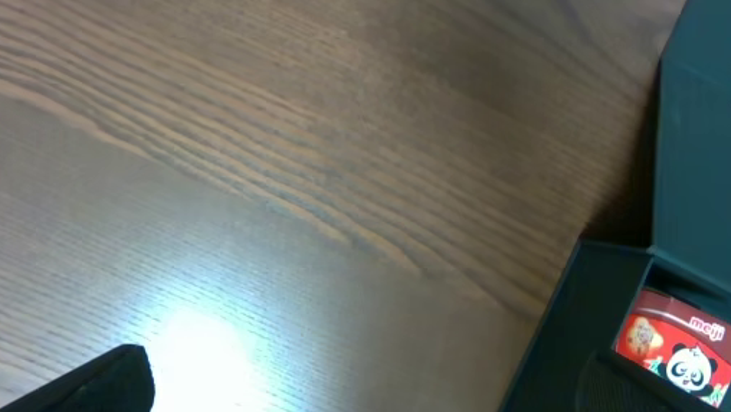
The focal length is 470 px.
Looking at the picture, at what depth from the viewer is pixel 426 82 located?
0.36 meters

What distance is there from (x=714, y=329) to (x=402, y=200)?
0.735 ft

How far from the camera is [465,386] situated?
1.220 ft

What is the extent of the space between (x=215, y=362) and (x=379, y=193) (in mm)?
178

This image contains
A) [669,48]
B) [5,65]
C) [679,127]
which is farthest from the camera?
[669,48]

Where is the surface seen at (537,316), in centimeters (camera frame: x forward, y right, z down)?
(37.6, 13.8, 8.9)

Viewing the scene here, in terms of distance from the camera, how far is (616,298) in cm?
32.2

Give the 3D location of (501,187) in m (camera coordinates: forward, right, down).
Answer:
(0.370, 0.107, -0.014)

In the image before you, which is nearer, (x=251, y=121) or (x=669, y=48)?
(x=251, y=121)

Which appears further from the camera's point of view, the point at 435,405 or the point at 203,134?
the point at 435,405

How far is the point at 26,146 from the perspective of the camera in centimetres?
33.3

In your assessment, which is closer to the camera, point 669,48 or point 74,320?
point 74,320

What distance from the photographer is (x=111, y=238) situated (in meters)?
0.34

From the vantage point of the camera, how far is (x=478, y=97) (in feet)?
1.20

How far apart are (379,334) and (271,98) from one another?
0.20 metres

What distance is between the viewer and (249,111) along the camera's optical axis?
1.142ft

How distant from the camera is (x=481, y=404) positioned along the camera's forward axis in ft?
1.23

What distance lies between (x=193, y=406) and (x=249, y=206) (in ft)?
0.52

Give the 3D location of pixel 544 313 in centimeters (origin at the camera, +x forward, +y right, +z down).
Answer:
(37.7, 14.4, 8.7)

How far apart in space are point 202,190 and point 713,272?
1.165 feet

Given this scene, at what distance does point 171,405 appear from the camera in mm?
349

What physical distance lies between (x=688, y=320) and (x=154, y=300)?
0.37 meters

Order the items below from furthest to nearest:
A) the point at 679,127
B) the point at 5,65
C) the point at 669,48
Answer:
1. the point at 669,48
2. the point at 679,127
3. the point at 5,65
